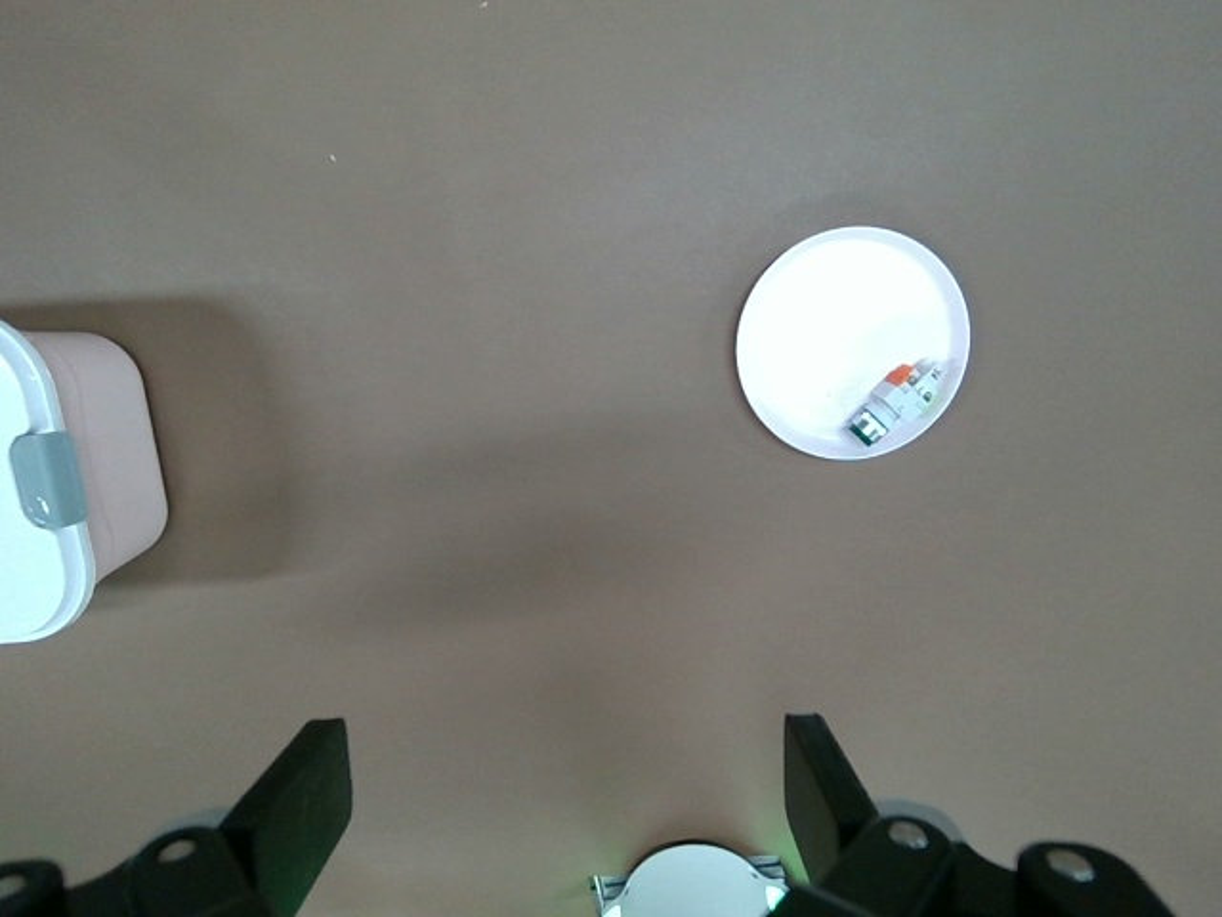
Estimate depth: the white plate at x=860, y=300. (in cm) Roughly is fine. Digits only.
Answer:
59
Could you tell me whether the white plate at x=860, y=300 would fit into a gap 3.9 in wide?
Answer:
no
